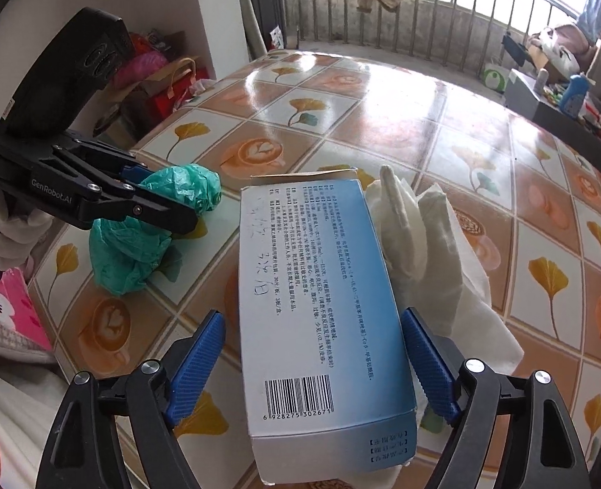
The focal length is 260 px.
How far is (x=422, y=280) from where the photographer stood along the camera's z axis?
11.8 centimetres

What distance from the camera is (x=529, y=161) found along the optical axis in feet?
0.65

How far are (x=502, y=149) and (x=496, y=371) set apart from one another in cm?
24.0

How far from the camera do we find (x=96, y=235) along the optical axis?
12.6 cm

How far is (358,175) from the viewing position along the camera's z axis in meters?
0.20

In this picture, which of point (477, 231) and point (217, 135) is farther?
point (217, 135)

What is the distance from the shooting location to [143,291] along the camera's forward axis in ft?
0.51

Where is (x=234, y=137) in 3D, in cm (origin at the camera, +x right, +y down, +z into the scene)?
(-6.7, -10.6, 23.9)

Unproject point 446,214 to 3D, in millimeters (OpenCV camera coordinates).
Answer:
(70, -14, 111)

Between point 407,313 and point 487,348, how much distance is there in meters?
0.06

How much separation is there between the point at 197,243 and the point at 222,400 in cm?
10.5

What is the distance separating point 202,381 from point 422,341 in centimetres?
8.4

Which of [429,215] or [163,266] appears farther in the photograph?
[163,266]

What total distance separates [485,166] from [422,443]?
234 millimetres

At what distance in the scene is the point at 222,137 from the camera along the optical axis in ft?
0.79

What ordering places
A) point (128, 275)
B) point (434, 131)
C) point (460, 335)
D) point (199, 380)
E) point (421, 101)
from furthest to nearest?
point (421, 101) > point (434, 131) > point (128, 275) > point (460, 335) > point (199, 380)

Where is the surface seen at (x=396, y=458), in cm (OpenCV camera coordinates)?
(3.6, 8.3, 7.1)

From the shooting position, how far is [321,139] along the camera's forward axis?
22.4 cm

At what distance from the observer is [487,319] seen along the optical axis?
107mm

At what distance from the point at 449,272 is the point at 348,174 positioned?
78 mm

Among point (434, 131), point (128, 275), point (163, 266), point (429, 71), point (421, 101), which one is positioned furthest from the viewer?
point (429, 71)

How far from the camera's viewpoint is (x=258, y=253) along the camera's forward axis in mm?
117

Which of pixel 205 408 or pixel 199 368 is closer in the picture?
pixel 199 368
